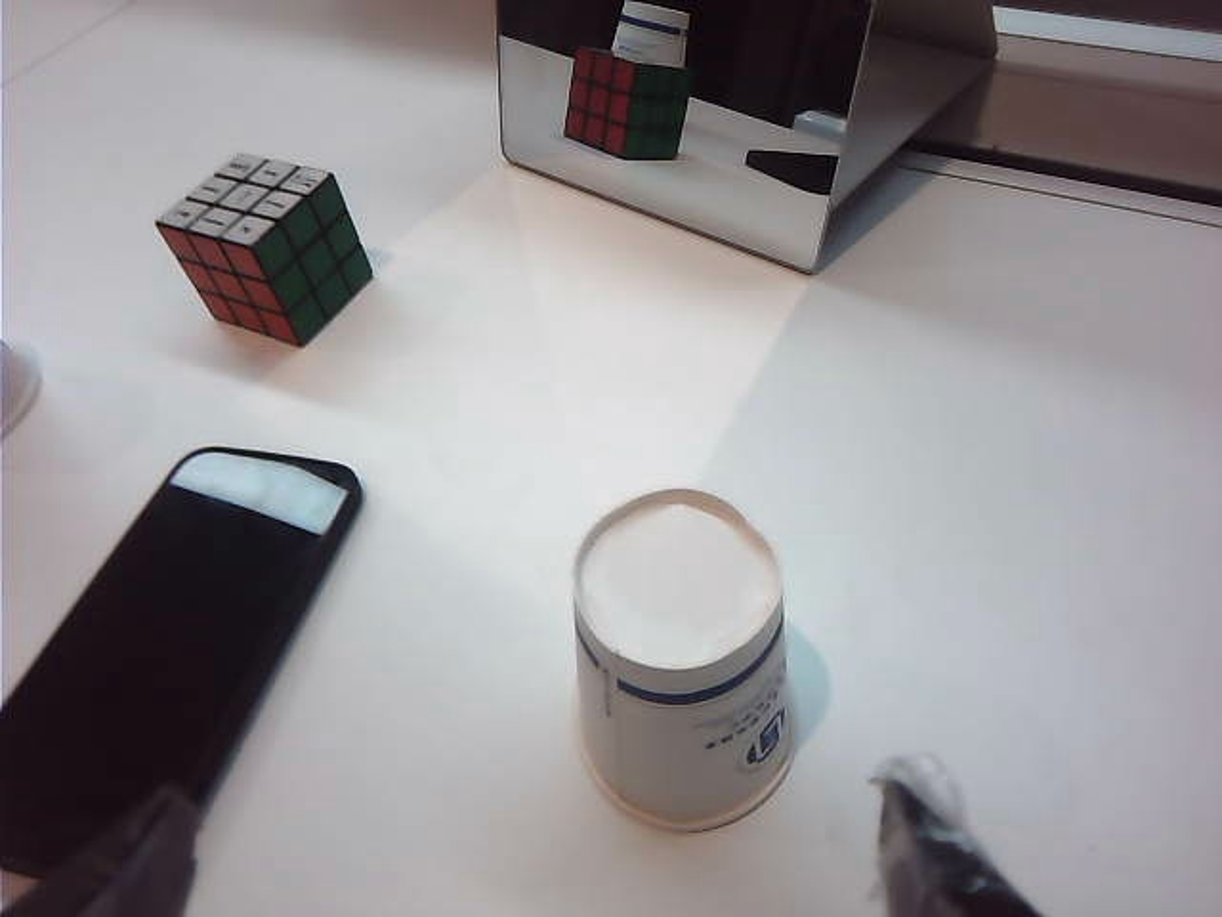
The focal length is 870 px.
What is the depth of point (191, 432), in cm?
37.7
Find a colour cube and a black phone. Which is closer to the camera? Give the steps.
Colour cube: at (268, 243), depth ≈ 36.8 cm
Black phone: at (161, 640), depth ≈ 30.3 cm
Compare the depths: 30.3 < 36.8
Closer: black phone
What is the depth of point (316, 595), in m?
0.32
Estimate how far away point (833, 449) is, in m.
0.34
